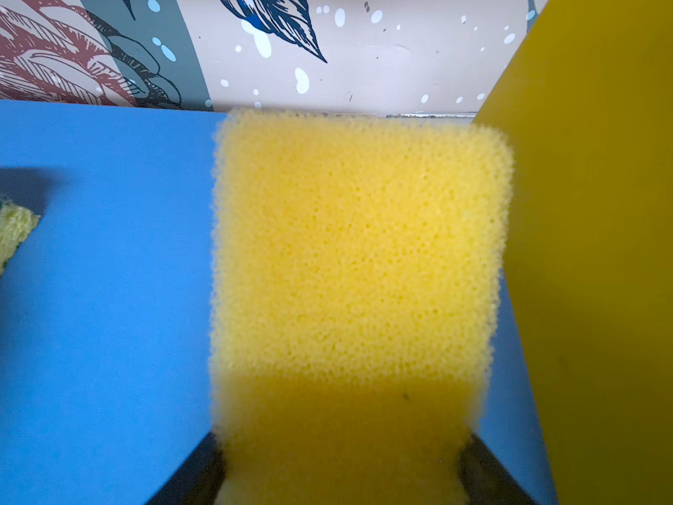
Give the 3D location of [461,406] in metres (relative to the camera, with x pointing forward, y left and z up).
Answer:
(0.068, -0.030, -0.035)

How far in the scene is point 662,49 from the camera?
74 mm

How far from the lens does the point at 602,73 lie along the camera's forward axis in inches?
3.51

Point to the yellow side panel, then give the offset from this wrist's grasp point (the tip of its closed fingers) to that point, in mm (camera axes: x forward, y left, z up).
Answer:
(638, 219), offset (-17, -84, 58)

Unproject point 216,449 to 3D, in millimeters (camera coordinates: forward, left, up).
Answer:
(72, 30, -46)

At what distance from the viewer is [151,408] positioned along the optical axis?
10.3 centimetres

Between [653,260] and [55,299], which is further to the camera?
[55,299]

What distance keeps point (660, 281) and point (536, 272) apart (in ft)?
0.135

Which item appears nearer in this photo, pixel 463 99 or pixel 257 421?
pixel 257 421

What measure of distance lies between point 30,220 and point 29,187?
0.066ft

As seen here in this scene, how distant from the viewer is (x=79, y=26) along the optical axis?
11.04 inches

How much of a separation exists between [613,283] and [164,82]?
42.4cm

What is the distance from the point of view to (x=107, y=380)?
0.345 ft

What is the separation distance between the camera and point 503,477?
64 millimetres

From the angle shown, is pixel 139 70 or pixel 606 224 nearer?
pixel 606 224

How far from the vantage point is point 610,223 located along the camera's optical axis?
87mm

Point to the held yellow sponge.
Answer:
(354,244)

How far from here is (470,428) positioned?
0.230 ft

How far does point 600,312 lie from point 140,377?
160 mm
